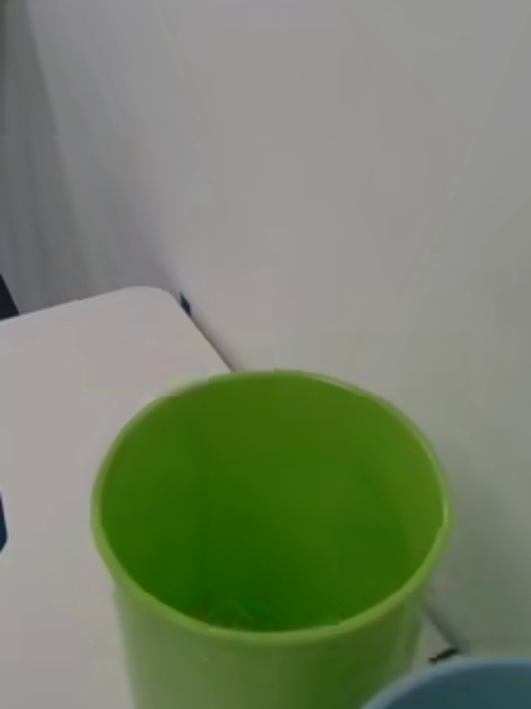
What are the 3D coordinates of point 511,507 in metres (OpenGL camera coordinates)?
(0.145, -0.089, -0.476)

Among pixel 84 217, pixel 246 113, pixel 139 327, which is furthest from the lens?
pixel 84 217

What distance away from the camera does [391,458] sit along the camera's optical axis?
1.414 ft

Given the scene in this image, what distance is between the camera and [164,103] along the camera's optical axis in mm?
796

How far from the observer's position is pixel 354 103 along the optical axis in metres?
0.497

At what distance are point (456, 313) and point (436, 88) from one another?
13.0cm

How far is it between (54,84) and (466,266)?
0.941m

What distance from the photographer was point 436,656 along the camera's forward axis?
22.62 inches

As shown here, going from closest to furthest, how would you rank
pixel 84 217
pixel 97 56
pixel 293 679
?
pixel 293 679 < pixel 97 56 < pixel 84 217

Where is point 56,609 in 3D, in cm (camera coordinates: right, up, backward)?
(-14.8, -18.0, -59.5)

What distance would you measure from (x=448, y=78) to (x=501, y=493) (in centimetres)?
24.2

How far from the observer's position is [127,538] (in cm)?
41.7

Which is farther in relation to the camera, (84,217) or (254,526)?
(84,217)

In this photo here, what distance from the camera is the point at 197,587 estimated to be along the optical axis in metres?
0.510

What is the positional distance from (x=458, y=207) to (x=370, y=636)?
229mm

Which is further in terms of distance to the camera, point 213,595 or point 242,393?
point 213,595

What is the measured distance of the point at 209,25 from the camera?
655 millimetres

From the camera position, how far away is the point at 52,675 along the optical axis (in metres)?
0.555

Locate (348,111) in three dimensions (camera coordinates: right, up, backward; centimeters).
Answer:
(5.3, 15.7, -50.4)

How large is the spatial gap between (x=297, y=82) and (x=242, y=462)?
0.881 ft

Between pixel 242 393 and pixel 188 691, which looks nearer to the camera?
pixel 188 691

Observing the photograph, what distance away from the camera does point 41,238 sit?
163.6 cm
